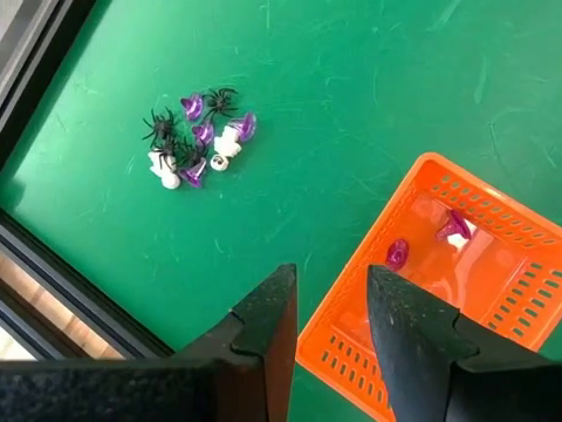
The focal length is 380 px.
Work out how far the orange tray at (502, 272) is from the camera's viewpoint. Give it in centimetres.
25.6
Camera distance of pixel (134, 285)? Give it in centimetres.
33.2
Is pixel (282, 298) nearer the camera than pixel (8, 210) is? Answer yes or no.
Yes
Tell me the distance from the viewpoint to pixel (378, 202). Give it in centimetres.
28.2
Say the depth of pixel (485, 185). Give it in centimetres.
21.0
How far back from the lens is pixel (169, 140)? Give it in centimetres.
32.0
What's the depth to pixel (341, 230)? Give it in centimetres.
28.8
